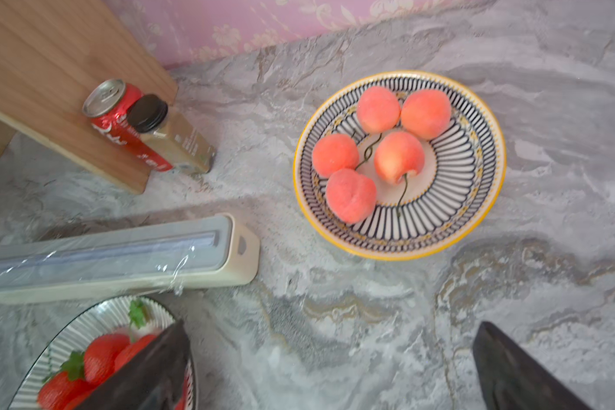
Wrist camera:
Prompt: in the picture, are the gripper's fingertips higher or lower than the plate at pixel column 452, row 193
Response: lower

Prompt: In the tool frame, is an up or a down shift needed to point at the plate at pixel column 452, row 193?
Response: down

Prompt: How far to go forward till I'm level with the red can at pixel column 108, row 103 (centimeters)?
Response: 26.3

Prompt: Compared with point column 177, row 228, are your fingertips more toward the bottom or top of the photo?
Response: bottom

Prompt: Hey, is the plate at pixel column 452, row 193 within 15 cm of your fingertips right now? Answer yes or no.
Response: no

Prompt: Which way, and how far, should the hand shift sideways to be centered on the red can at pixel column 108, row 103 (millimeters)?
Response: left 251

